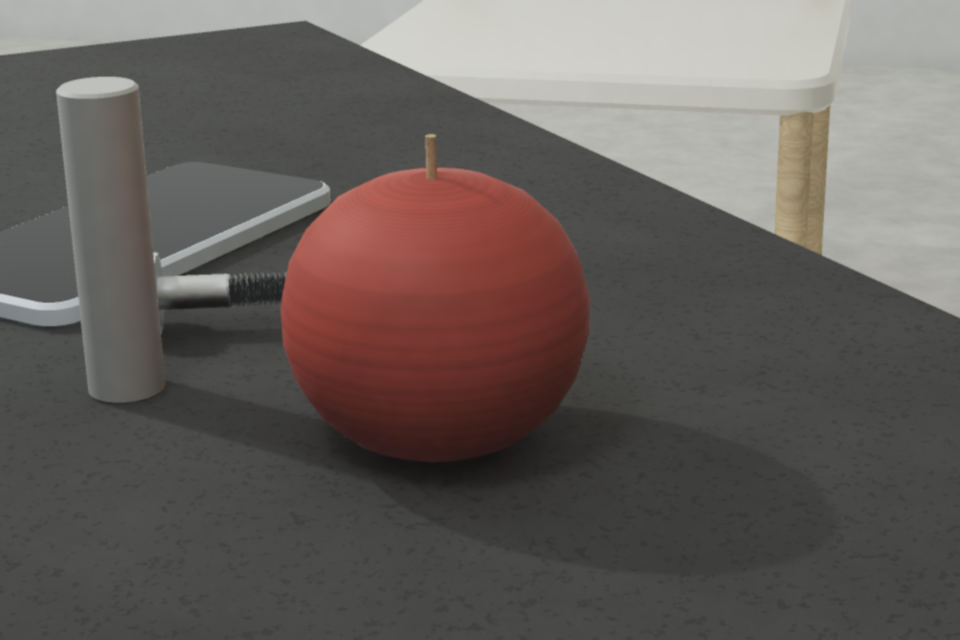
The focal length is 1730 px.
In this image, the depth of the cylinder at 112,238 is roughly 44.0 centimetres.
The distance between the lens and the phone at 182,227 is 57.2 centimetres.
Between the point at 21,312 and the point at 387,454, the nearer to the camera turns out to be the point at 387,454.
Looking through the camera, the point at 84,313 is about 45.1 centimetres away.
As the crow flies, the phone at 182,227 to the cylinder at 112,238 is 13.2 centimetres.
